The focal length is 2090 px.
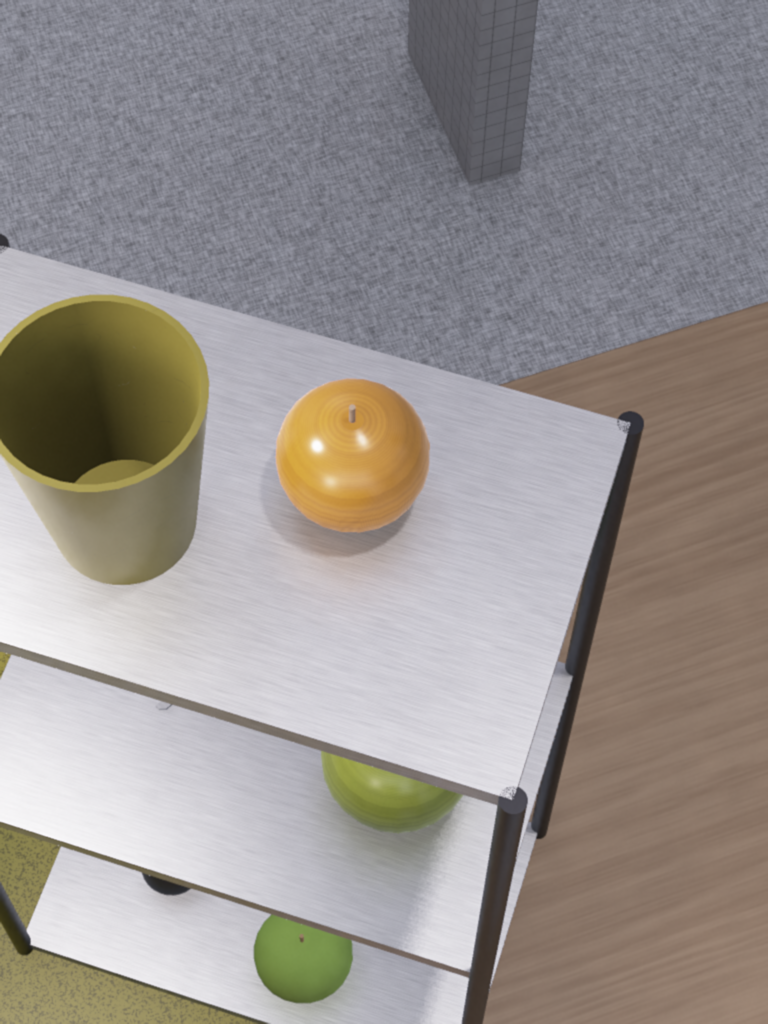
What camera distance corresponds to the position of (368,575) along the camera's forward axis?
0.844 metres

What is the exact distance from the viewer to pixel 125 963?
1306 mm

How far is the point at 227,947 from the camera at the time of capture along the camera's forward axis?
4.300 ft

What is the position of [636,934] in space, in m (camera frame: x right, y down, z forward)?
(0.161, 0.269, 1.328)

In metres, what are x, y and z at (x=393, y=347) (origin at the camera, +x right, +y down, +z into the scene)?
(0.012, -0.205, 2.607)

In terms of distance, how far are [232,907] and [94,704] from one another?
0.273 meters

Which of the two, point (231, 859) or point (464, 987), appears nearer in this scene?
point (231, 859)

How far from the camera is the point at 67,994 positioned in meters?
1.308

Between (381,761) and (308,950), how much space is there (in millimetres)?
475

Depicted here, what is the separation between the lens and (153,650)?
82.8 cm

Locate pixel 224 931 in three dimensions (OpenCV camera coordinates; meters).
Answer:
(-0.100, 0.264, 1.315)

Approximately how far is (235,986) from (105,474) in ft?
1.769

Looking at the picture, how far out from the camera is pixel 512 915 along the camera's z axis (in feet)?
4.362

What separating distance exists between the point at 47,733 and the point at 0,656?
33.0 centimetres

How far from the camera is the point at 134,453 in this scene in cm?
85.8

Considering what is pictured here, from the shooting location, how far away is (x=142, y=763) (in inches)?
42.76

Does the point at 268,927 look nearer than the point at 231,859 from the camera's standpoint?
No

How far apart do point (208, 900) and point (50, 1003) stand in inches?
4.58

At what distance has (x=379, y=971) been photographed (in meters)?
1.304

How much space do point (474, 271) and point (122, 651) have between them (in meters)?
1.879
